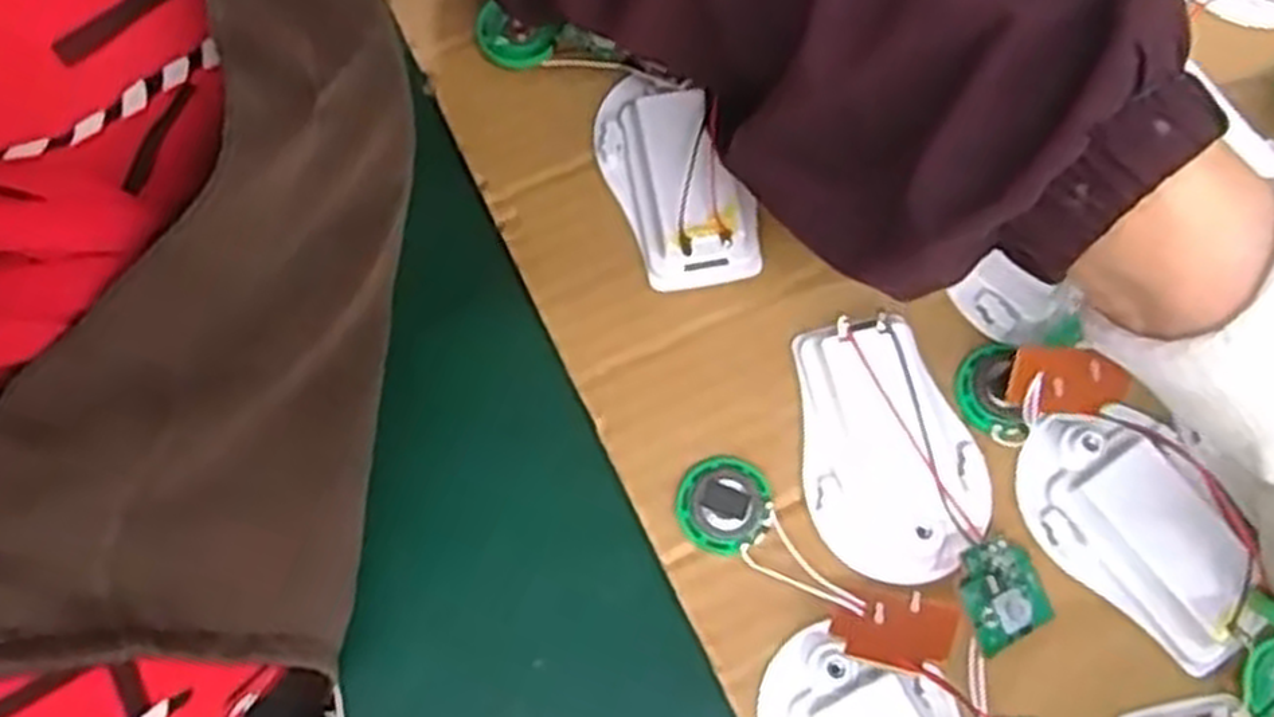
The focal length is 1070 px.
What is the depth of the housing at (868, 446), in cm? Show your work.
Edge pixels: (832, 325), (934, 582)
Real size ~ 8.1 cm
Apparent size = sqrt((934 - 832)**2 + (582 - 325)**2) = 277 px
Depth = focal length * real size / apparent size = 1070 * 8.1 / 277 = 31.3 cm
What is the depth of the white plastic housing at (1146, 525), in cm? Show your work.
Edge pixels: (1055, 413), (1214, 671)
Real size ~ 8.6 cm
Apparent size = sqrt((1214 - 1055)**2 + (671 - 413)**2) = 303 px
Depth = focal length * real size / apparent size = 1070 * 8.6 / 303 = 30.4 cm
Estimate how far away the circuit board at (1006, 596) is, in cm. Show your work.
Edge pixels: (976, 543), (1019, 639)
Real size ~ 3.0 cm
Apparent size = sqrt((1019 - 976)**2 + (639 - 543)**2) = 105 px
Depth = focal length * real size / apparent size = 1070 * 3.0 / 105 = 30.6 cm
